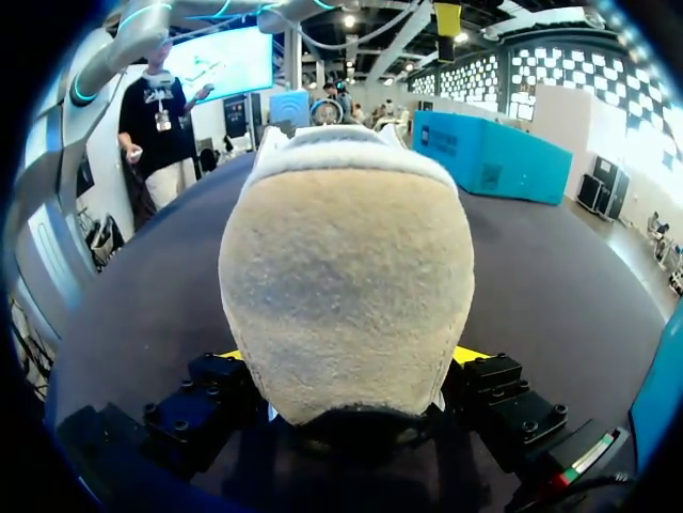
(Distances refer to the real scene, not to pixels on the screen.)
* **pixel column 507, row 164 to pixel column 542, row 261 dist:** 0.214 m
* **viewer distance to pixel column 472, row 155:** 0.325 m
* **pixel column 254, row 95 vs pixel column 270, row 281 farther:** pixel column 254, row 95
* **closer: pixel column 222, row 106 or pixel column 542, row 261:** pixel column 542, row 261
